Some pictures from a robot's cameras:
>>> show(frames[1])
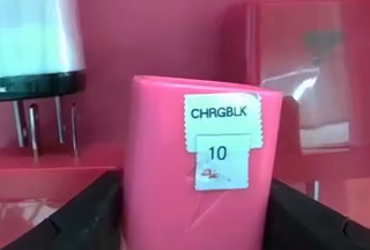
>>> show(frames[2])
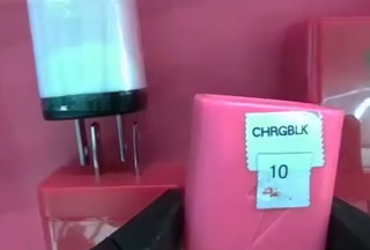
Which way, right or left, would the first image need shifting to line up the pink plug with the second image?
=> right
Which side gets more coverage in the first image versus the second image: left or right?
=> right
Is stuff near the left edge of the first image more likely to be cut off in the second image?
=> no
